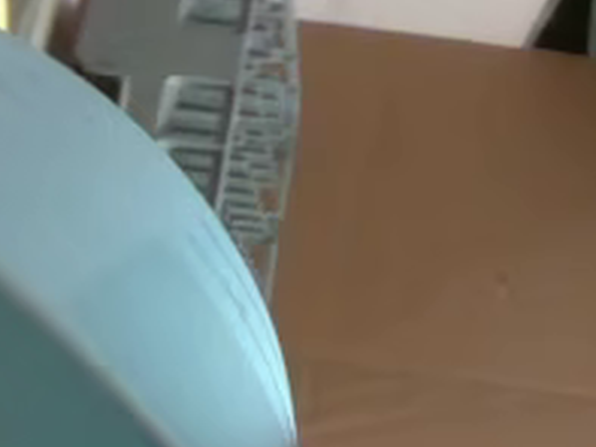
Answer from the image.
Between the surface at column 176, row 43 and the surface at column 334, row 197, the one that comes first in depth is the surface at column 176, row 43.
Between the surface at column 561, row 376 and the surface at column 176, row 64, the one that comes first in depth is the surface at column 176, row 64.
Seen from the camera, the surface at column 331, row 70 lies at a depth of 120.9 cm.
